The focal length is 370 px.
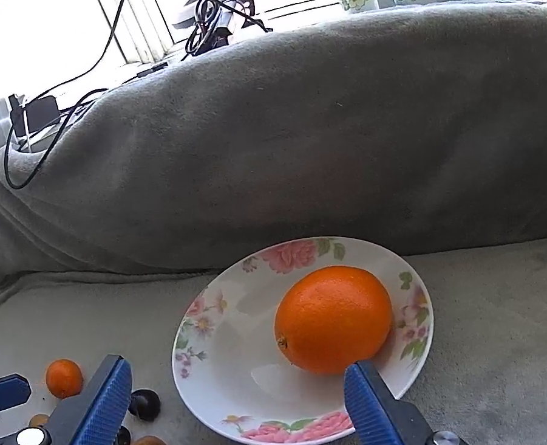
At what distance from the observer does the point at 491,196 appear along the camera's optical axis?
256mm

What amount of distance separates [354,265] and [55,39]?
2.966 feet

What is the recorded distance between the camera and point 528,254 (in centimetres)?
25.6

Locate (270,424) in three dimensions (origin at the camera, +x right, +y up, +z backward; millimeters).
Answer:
(0, -114, -191)

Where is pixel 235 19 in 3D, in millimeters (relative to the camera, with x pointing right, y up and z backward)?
(-31, 190, -313)

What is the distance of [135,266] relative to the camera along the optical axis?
392 mm

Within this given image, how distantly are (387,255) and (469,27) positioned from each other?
0.568ft

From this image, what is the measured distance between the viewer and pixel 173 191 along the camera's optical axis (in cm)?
29.8

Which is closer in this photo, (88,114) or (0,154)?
(88,114)

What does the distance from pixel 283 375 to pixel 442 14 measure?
0.263 meters

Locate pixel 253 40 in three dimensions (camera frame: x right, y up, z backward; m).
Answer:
(-0.011, 0.131, -0.246)

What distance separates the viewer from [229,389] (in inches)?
8.91

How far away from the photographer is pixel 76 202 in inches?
12.79

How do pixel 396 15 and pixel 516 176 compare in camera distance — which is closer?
pixel 396 15

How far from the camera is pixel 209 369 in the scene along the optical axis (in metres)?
0.240

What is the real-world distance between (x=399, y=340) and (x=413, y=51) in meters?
0.182

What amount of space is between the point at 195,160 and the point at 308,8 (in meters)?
0.828

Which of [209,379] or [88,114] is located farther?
[88,114]

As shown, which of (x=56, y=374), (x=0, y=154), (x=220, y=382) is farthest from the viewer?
(x=0, y=154)

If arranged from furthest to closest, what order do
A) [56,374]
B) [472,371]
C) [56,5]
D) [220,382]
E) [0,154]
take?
[56,5] → [0,154] → [56,374] → [220,382] → [472,371]

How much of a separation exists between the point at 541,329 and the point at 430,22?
8.34 inches

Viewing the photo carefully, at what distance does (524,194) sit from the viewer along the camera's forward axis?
245 millimetres

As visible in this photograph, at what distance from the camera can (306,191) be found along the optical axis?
289 mm
